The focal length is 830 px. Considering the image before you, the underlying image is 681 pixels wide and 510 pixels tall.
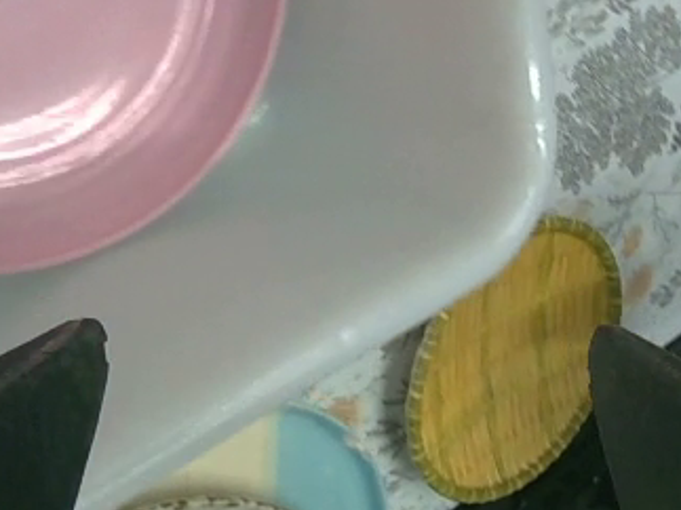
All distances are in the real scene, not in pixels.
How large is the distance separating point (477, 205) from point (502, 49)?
51mm

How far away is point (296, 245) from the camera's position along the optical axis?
272 mm

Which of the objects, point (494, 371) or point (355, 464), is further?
point (494, 371)

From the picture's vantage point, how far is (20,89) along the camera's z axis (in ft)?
0.887

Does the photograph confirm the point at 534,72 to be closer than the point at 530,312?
Yes

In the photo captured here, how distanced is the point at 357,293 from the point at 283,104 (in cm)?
11.8

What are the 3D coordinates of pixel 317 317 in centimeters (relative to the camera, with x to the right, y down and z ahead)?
(-0.7, 1.8, 24.1)

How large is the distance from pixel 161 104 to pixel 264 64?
0.040 metres

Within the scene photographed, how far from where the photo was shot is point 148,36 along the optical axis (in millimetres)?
289

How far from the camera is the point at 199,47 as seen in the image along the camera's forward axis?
295mm

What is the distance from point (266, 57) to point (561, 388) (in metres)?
0.326

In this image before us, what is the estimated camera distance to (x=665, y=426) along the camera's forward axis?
114mm

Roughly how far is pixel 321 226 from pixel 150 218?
60 millimetres

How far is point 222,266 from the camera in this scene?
0.883ft

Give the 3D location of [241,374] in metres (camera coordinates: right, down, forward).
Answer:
(-0.027, 0.033, 0.228)

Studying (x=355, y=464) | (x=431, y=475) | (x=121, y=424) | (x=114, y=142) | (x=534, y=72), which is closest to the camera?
(x=121, y=424)

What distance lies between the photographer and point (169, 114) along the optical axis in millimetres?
295

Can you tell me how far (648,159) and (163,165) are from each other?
0.357m

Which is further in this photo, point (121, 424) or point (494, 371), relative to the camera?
point (494, 371)

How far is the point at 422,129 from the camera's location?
289mm

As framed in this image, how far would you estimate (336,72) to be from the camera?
31.4 cm

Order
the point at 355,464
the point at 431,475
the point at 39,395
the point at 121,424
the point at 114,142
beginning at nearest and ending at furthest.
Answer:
the point at 39,395 < the point at 121,424 < the point at 114,142 < the point at 355,464 < the point at 431,475

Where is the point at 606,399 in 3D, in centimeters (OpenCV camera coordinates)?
(4.5, 2.5, 14.0)
